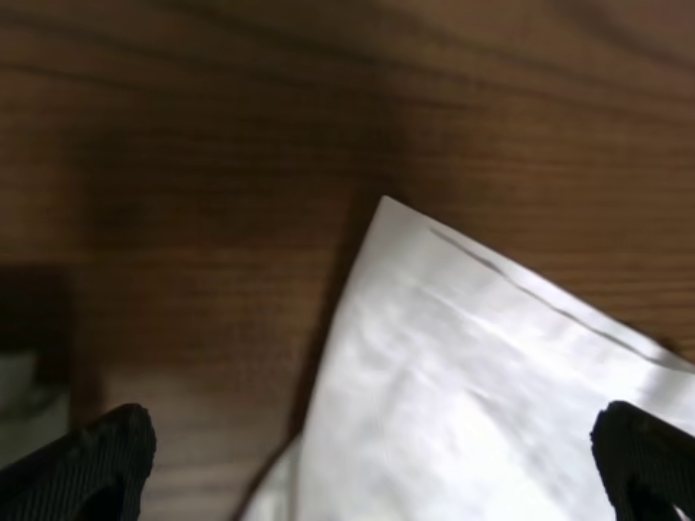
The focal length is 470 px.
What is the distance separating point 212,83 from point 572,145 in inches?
5.49

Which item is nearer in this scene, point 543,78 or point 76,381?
point 76,381

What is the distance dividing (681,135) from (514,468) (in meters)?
0.16

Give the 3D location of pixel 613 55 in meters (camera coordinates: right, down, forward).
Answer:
(0.112, -0.087, 0.191)

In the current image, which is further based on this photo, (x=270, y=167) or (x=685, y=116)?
(x=685, y=116)

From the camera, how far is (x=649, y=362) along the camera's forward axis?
191 millimetres

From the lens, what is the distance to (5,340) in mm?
144

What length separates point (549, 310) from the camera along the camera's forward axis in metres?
0.18

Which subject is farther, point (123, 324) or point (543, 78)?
point (543, 78)

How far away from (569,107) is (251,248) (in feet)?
0.45

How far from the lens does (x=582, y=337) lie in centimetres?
18.4

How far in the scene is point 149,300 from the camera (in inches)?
5.99

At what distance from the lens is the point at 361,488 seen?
0.534ft

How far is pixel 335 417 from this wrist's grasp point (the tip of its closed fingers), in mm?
71

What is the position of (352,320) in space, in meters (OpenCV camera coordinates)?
(0.002, 0.021, 0.165)

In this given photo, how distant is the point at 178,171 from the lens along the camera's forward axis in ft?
0.51

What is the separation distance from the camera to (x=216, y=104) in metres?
0.16

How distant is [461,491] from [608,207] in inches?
5.03

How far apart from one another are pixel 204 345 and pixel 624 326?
0.543ft

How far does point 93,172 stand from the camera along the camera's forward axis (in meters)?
0.15

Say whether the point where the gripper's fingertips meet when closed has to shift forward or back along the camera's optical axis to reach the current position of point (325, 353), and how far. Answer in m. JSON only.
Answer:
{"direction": "forward", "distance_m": 0.068}

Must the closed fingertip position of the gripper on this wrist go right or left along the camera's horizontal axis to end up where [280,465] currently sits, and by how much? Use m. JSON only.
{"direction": "left", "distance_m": 0.027}

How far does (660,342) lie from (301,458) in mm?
157

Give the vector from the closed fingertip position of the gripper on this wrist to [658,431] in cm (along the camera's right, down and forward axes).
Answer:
(4.7, -0.5, -2.1)

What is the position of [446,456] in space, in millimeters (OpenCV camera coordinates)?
(37, 72, 170)
